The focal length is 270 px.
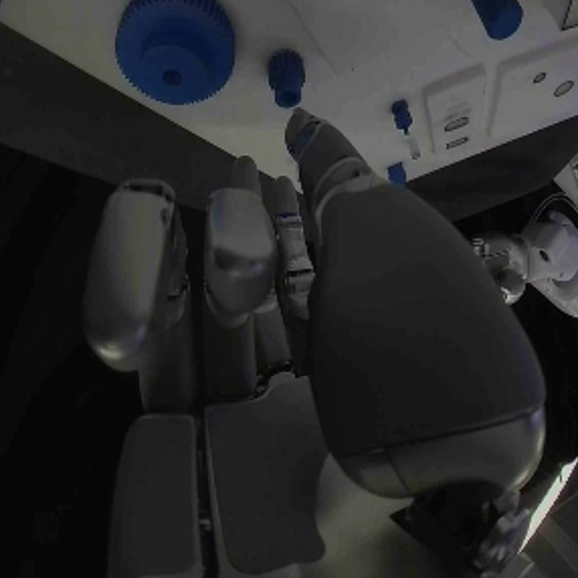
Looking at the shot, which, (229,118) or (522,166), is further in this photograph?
(522,166)

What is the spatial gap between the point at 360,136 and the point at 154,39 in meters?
0.18

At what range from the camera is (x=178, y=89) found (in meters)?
0.12

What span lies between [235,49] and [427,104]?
148 mm

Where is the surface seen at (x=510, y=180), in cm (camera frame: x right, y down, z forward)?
(43.6, -15.4, 39.7)

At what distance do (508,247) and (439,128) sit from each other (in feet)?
0.78

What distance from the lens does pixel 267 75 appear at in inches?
5.66

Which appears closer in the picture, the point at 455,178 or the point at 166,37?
the point at 166,37

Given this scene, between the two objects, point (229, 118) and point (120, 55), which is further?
point (229, 118)

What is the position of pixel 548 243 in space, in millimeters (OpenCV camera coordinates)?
(371, -31, 272)

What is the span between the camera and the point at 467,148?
249mm

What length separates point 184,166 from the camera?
232 millimetres

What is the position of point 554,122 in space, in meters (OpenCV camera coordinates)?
(0.333, -0.152, 0.201)

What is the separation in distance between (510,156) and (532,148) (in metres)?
0.04

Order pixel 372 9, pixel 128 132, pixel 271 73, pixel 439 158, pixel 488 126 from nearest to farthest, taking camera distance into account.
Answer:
1. pixel 372 9
2. pixel 271 73
3. pixel 128 132
4. pixel 488 126
5. pixel 439 158

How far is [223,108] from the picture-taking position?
165 mm

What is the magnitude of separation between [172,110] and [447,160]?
1.020 ft

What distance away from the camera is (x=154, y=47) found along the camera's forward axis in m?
0.09

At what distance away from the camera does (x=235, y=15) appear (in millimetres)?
103

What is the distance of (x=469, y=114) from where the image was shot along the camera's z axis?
0.588 ft

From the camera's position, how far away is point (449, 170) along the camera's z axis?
0.32 metres

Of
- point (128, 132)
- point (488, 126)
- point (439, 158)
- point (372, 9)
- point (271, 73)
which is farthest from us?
point (439, 158)

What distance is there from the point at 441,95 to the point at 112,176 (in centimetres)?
29.8
